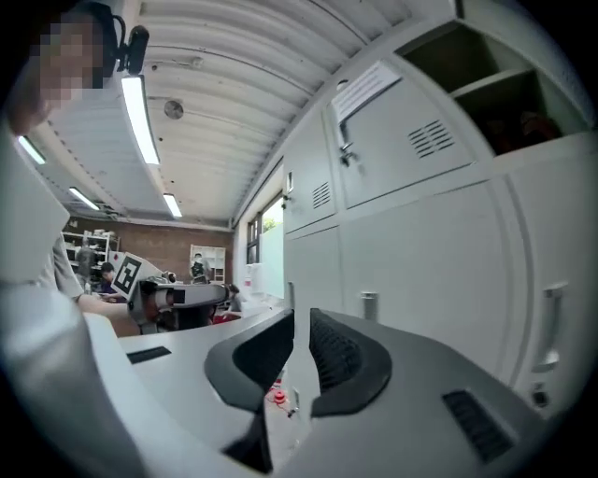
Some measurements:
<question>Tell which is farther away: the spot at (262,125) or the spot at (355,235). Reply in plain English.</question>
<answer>Looks like the spot at (262,125).</answer>
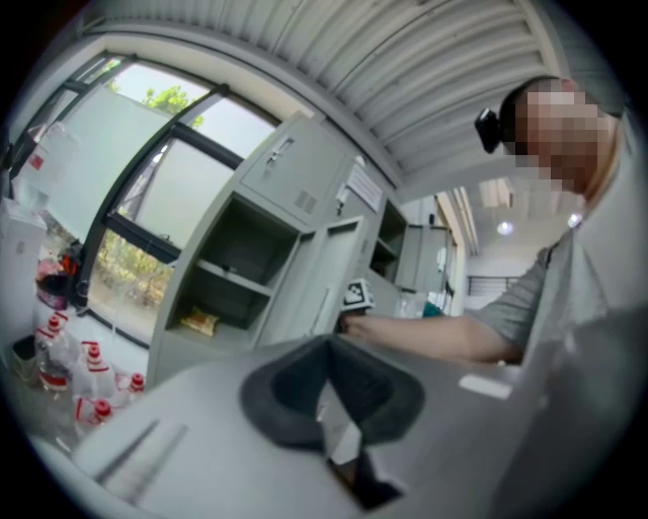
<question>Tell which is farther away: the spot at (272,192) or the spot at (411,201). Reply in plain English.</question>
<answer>Looks like the spot at (411,201).</answer>
